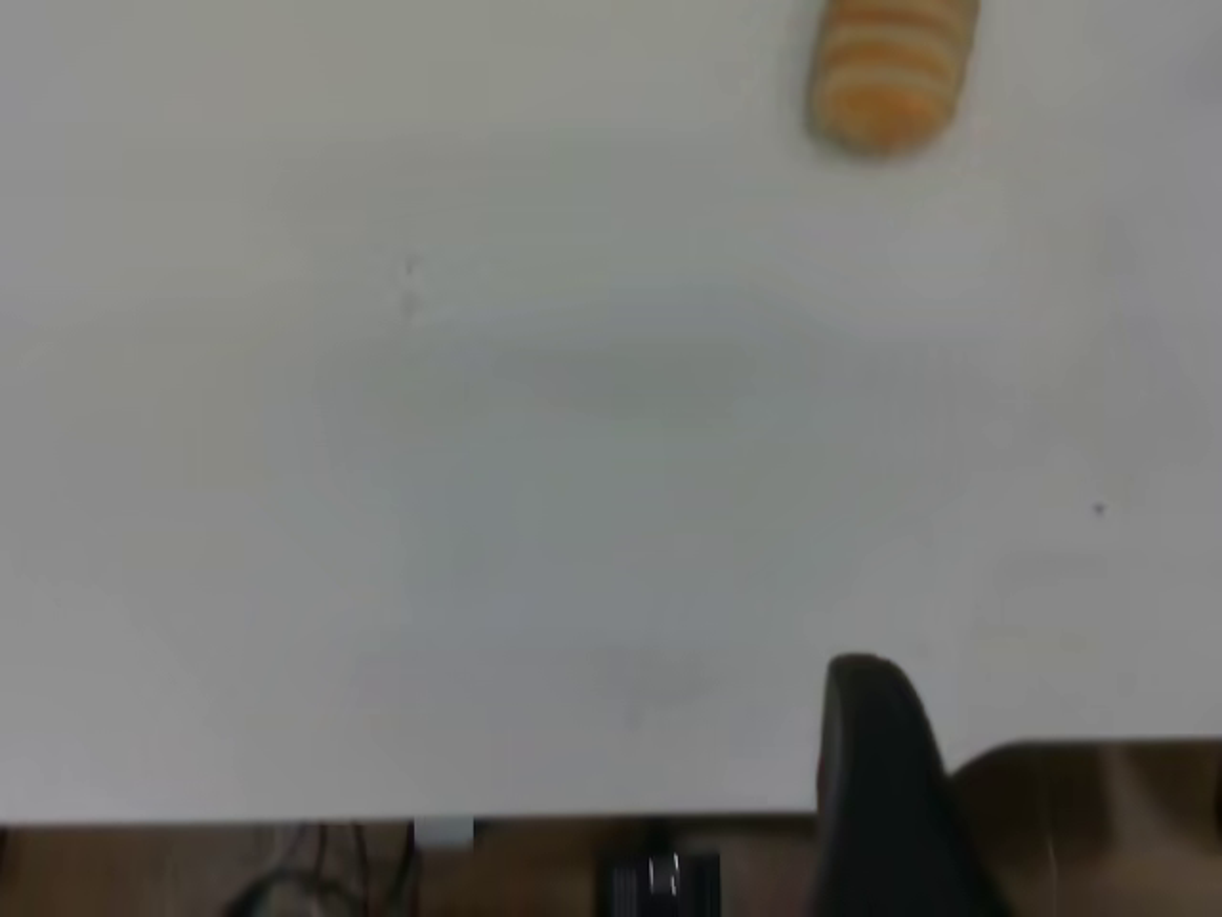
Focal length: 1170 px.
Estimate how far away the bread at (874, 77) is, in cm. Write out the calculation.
Physical size ≈ 6.2 cm
Edges: (814, 77), (963, 77)
Size in the image = 963 - 814 = 149 px
Depth = focal length × physical size / size in the image = 1170 × 6.2 / 149 = 48.7 cm
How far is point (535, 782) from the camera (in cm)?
43.3
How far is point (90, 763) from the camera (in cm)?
43.6
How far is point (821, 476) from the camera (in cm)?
46.9
